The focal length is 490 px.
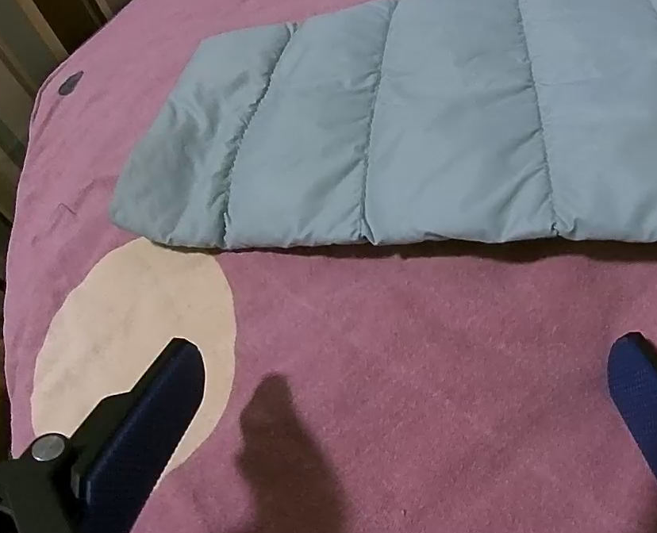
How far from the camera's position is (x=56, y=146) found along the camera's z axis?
0.294m

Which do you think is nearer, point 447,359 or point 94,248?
point 447,359

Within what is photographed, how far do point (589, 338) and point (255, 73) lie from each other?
0.516ft

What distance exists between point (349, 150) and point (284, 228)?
0.030 metres

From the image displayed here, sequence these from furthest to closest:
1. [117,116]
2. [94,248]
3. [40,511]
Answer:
[117,116]
[94,248]
[40,511]

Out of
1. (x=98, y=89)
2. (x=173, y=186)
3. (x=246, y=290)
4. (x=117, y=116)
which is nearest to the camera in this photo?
(x=246, y=290)

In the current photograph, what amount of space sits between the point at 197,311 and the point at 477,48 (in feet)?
0.410

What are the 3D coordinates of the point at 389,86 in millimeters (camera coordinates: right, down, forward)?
(19, -59, 152)

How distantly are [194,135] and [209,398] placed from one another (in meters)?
0.100

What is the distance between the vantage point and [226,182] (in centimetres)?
16.0

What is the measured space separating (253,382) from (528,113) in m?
0.105

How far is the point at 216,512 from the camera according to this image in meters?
0.112

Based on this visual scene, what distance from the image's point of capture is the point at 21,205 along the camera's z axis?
0.883 ft

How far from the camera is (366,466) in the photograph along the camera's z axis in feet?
0.341

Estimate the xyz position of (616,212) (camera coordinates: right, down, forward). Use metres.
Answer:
(0.064, -0.011, 0.095)

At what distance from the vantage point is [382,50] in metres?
0.164

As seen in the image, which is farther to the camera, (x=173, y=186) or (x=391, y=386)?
(x=173, y=186)

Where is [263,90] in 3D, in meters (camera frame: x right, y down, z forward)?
(-0.027, -0.067, 0.180)

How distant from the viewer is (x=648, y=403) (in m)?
0.075

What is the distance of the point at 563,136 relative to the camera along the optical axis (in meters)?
0.113

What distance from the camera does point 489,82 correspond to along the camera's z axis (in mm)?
135

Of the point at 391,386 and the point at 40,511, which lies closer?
the point at 40,511

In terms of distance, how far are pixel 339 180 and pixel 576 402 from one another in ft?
0.288
